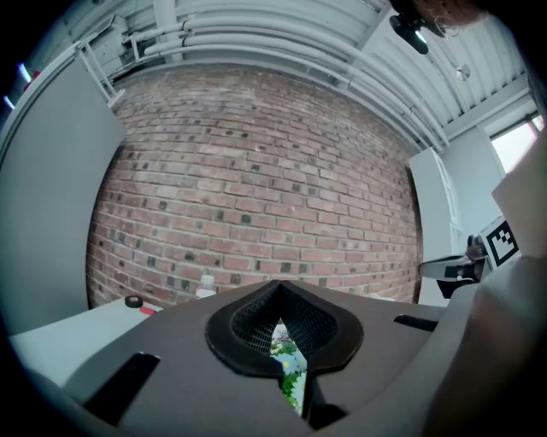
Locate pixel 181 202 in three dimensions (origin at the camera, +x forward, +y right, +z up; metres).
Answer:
(0.454, -0.382, 0.064)

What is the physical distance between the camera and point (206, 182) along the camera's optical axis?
49.0cm

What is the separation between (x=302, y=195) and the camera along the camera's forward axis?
1.879 ft

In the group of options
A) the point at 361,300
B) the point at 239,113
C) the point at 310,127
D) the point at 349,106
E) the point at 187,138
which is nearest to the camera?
the point at 361,300

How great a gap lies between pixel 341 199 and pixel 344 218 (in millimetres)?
98

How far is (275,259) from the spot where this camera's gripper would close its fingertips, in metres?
0.40

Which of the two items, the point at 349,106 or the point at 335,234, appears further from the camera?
the point at 349,106

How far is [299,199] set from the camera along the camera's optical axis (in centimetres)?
56.6

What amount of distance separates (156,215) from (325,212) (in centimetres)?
73.7

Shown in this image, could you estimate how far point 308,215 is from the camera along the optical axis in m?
0.56

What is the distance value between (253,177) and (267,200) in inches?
4.60

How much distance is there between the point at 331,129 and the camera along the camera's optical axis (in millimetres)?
709

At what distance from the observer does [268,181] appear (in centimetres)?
55.0

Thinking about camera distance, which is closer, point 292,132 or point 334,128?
point 292,132

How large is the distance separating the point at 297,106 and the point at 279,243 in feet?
2.85

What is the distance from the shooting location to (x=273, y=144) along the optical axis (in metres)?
0.59

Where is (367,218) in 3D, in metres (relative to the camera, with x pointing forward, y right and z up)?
(0.639, 0.508, -0.003)

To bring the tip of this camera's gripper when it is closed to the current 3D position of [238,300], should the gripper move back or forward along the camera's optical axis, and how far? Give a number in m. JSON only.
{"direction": "back", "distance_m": 0.041}

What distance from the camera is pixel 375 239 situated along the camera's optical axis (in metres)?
0.63

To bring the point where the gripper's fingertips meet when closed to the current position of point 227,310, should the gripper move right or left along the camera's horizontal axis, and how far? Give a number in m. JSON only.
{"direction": "left", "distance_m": 0.034}

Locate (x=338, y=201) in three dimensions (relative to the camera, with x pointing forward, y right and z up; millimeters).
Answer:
(612, 315, 84)

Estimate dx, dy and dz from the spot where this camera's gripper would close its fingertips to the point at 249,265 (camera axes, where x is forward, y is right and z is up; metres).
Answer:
(0.362, -0.111, -0.125)

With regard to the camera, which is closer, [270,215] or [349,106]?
[270,215]

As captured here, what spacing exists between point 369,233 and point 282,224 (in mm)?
506

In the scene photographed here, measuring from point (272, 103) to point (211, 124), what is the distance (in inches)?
15.63

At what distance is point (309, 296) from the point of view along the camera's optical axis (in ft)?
0.25

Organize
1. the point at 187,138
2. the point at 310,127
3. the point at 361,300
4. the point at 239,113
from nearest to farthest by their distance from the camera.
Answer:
the point at 361,300, the point at 187,138, the point at 239,113, the point at 310,127
